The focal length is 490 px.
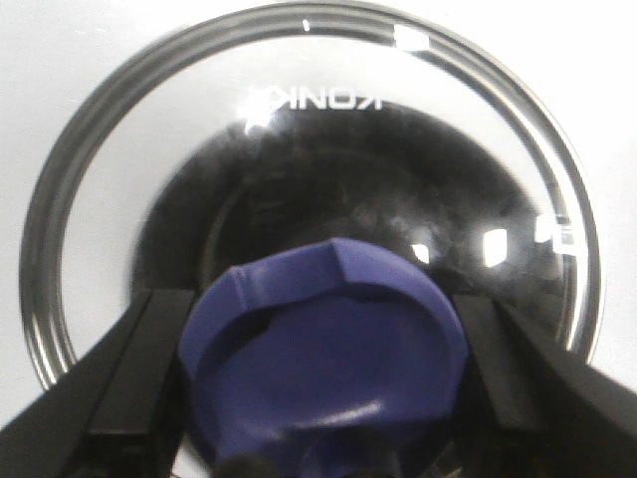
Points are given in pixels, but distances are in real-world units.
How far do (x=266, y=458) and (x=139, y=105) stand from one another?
14.7 cm

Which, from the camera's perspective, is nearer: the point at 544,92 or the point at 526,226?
the point at 526,226

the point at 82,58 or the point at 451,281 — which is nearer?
the point at 451,281

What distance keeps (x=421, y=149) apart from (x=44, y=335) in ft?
0.48

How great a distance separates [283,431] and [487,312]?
48 millimetres

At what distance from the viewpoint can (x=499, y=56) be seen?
0.899 ft

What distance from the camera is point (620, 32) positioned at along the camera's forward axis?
272 millimetres

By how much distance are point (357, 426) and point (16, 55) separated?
0.29 meters

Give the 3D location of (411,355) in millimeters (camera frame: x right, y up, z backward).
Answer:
(17, -26, -91)

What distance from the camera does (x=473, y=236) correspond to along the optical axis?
0.19 meters

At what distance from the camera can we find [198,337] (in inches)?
3.43

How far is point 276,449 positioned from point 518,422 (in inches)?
1.63

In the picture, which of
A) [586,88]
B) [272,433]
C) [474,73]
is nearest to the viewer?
[272,433]

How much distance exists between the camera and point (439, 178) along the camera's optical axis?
0.19 m

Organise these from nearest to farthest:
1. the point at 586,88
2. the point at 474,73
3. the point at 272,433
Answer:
the point at 272,433 < the point at 474,73 < the point at 586,88

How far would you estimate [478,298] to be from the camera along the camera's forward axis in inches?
4.23

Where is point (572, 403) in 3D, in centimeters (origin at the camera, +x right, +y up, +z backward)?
(3.9, -2.9, -7.7)

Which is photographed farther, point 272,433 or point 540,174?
point 540,174

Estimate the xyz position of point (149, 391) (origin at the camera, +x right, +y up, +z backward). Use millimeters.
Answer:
(-28, -29, -80)

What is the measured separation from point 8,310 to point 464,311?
286 mm

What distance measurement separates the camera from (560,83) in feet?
0.90

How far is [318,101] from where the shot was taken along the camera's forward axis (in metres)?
0.19

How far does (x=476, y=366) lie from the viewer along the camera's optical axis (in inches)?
3.51
